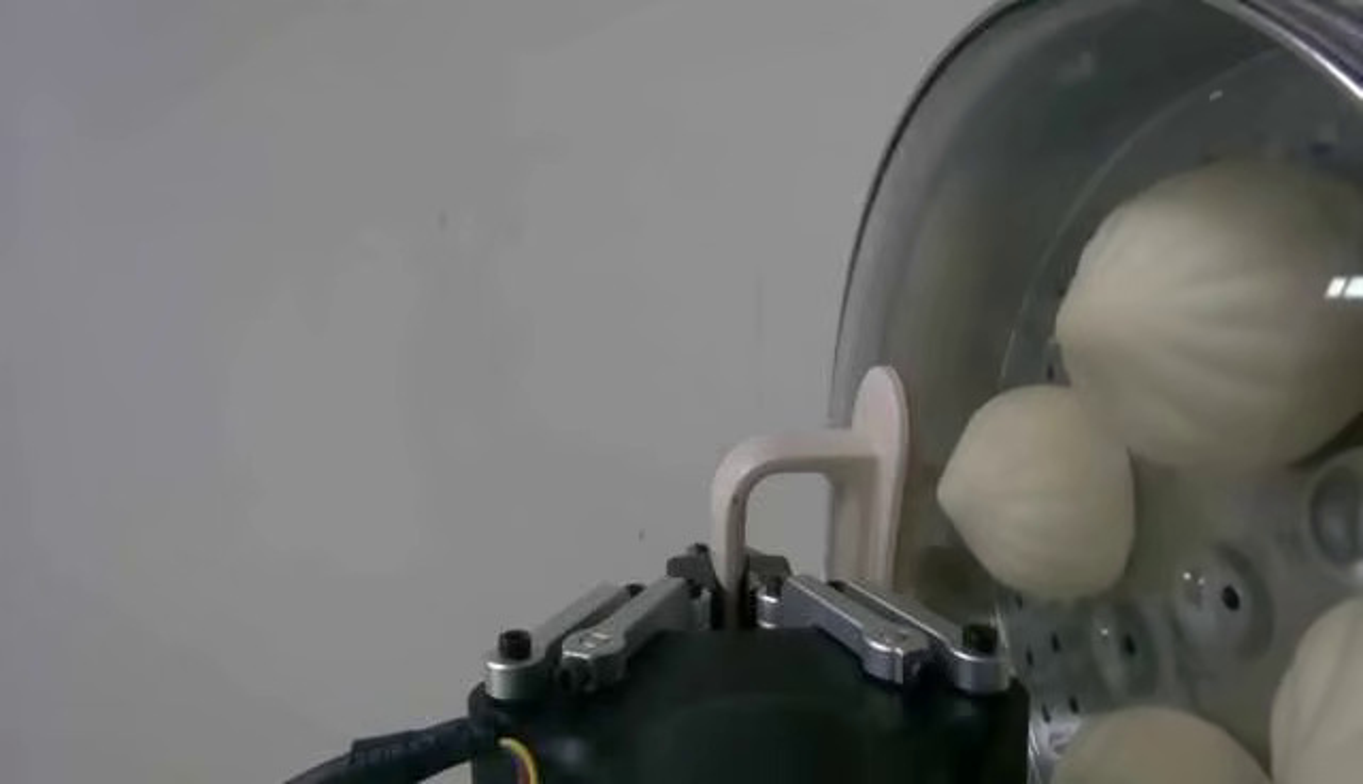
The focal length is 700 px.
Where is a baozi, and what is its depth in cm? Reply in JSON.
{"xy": [1214, 316], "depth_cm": 15.2}
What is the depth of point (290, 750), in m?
0.533
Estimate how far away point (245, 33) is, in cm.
45.6
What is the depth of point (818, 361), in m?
0.496
